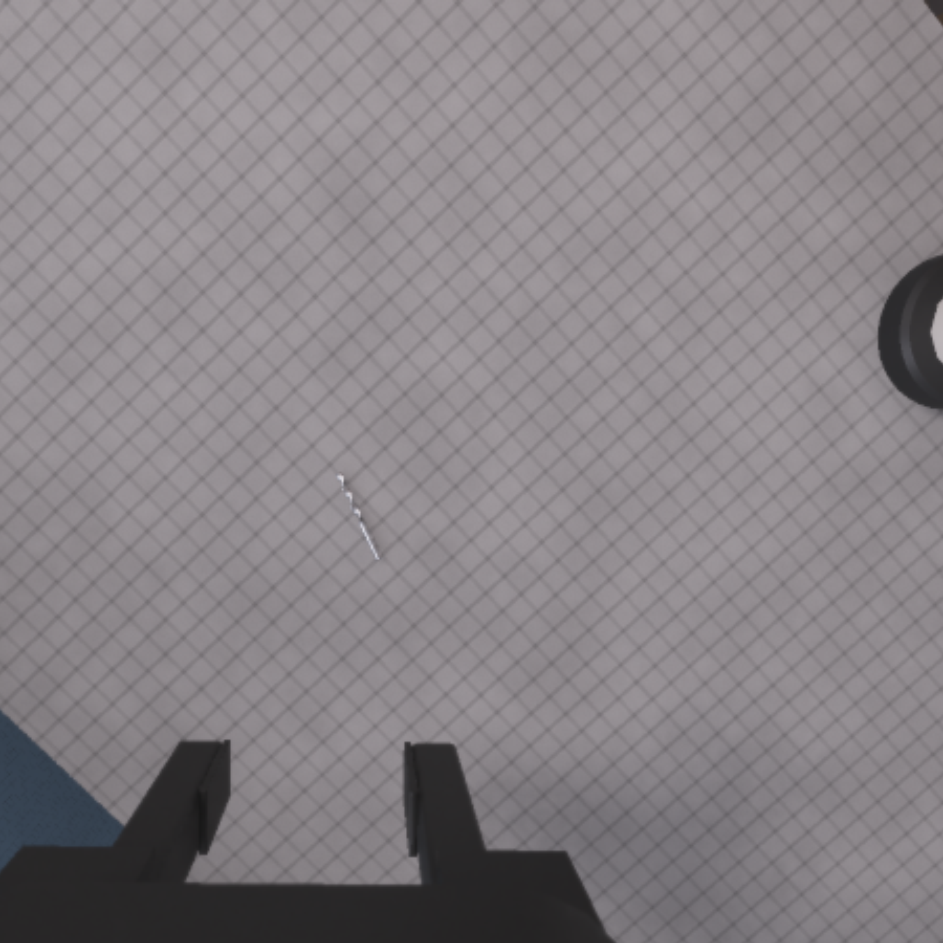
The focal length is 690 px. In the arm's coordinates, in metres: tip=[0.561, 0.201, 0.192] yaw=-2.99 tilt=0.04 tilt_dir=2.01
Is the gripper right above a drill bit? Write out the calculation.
Drill bit: at (361, 520)
Going straight down, the gripper lands at: (344, 552)
Error right in the picture ≈ 0.010 m
Error up in the picture ≈ 0.020 m
Picture right, in the arm's axes = (cos(yaw), sin(yaw)) = (cos(-2.99), sin(-2.99)) = (-0.989, -0.151)
Picture up, in the arm's axes = (-sin(yaw), cos(yaw)) = (0.151, -0.989)
Move = error right × picture right + error up × picture up = 0.010 × (-0.989, -0.151) + 0.020 × (0.151, -0.989) = (-0.007, -0.021) m
Target = tip + move = (0.561, 0.201) + (-0.007, -0.021) = (0.554, 0.180) m
Distance to move = √((-0.007)² + (-0.021)²) = 0.022 m
Lined up (within 0.02 m)? 0.022 ≥ 0.02, so no
